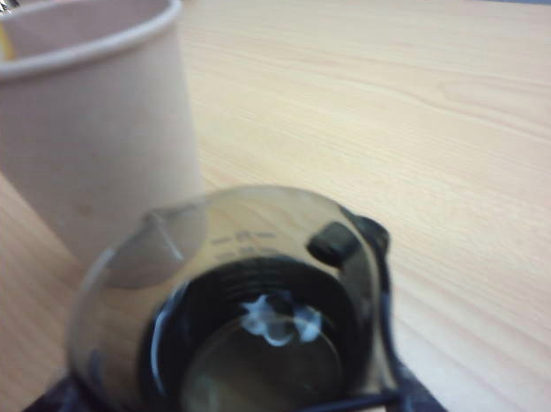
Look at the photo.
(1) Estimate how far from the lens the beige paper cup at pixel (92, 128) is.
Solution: approx. 10.9 cm
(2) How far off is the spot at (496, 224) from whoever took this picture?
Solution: approx. 16.4 cm
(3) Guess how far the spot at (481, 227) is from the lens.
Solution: approx. 16.3 cm
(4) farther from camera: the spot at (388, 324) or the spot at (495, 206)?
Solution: the spot at (495, 206)
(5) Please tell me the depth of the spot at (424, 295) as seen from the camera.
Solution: approx. 14.2 cm
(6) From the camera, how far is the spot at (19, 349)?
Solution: approx. 14.6 cm
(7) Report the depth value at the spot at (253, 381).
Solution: approx. 11.9 cm
